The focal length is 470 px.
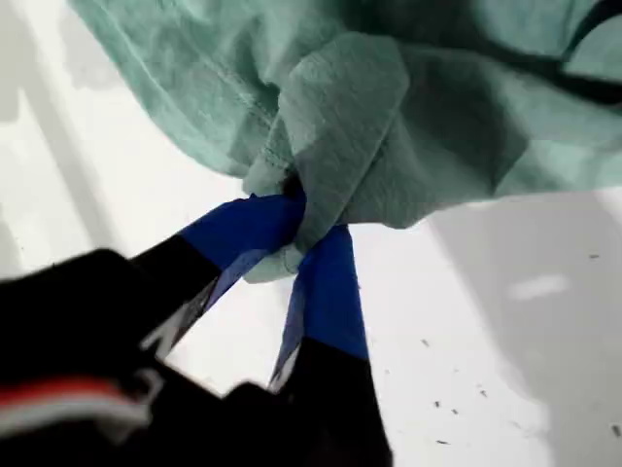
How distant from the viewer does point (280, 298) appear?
0.830 feet

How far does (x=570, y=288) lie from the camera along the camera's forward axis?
0.17m

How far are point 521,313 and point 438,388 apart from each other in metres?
0.06

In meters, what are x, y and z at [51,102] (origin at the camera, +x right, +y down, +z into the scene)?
(-0.142, -0.073, 0.266)

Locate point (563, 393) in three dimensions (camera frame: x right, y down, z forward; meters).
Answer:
(0.104, 0.065, 0.197)

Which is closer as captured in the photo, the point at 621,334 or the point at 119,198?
the point at 621,334

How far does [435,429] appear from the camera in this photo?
0.24 meters

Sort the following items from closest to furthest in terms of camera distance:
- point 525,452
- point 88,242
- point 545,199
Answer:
point 545,199 < point 525,452 < point 88,242

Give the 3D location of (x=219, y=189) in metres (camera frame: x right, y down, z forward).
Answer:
(-0.044, -0.022, 0.236)

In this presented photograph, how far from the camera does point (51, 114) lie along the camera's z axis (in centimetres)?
27.2

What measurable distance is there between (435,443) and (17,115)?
303 millimetres

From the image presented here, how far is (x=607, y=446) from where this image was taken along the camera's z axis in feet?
0.65

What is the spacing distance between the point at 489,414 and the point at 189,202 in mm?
180

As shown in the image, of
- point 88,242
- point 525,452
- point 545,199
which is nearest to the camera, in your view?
point 545,199

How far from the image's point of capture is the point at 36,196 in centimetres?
32.3

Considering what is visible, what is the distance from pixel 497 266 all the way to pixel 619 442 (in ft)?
0.30

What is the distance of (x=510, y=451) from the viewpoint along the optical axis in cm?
22.7

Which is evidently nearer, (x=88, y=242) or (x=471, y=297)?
(x=471, y=297)

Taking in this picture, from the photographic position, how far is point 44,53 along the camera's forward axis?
0.817 feet

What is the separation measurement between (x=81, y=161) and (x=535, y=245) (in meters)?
0.24

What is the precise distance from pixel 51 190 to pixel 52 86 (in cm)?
7.9

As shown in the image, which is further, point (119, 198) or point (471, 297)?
point (119, 198)

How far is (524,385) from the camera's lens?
0.20 m
